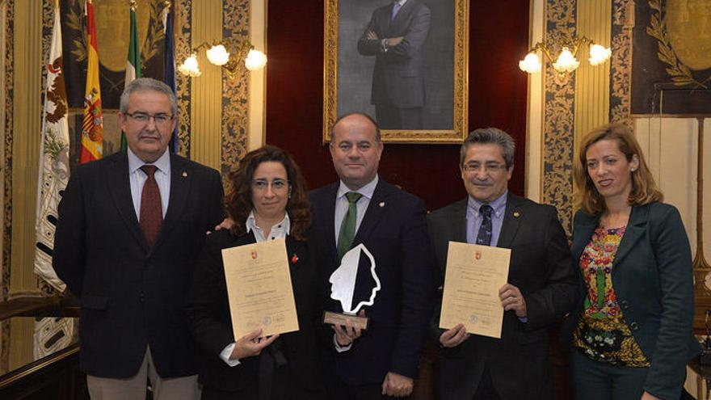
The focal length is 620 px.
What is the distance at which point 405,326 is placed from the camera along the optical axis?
2.26 meters

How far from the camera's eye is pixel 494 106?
249 inches

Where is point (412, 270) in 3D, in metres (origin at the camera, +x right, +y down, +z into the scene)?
(0.21, 0.26, 2.28)

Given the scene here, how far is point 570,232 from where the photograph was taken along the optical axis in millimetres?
6137

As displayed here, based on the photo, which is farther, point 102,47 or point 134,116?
point 102,47

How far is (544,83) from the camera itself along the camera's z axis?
623 cm

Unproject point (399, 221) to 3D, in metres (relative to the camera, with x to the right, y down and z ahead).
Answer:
(0.17, 0.08, 2.34)

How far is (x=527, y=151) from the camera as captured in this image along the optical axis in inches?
248

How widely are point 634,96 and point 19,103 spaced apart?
6.12 meters

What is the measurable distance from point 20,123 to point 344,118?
196 inches

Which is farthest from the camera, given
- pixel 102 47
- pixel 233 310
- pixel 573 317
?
pixel 102 47

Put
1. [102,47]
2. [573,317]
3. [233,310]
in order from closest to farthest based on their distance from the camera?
[233,310], [573,317], [102,47]

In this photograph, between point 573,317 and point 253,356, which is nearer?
point 253,356

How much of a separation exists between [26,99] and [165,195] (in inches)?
182

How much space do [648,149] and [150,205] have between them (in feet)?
17.2

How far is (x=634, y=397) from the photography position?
88.6 inches

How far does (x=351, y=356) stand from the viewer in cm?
228

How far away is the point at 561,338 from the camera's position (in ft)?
8.32

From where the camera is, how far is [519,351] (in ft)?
7.45

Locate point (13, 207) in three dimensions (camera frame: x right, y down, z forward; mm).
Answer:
(-3409, 72, 6164)

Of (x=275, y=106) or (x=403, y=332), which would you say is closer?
(x=403, y=332)

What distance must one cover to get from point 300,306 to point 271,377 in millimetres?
254

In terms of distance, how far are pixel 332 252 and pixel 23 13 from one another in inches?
214
